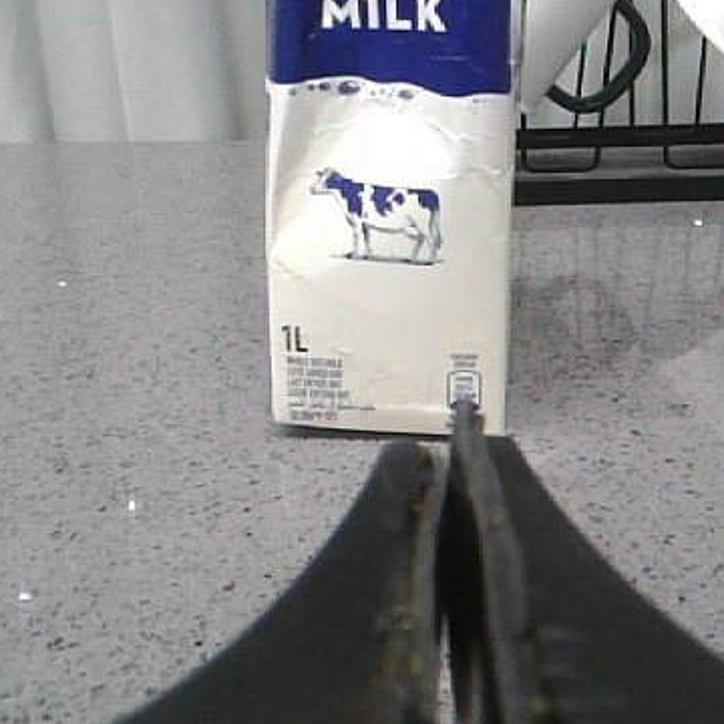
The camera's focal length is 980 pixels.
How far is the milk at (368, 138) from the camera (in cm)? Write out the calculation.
Physical size ~ 7.1 cm
Edges: (268, 138), (513, 138)
Size in pixels = 513 - 268 = 245 px
Distance from the camera = focal length * physical size / size in pixels = 980 * 7.1 / 245 = 28.4 cm
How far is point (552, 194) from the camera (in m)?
0.547
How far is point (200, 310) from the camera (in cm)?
42.0
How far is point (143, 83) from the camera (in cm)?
70.8
